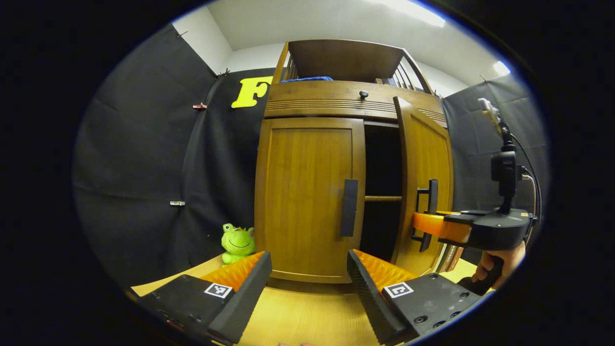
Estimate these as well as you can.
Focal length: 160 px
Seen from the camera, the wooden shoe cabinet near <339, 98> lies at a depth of 15.7 inches.
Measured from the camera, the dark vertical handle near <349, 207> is 13.1 inches away.
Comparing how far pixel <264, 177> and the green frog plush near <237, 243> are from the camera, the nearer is pixel <264, 177>.
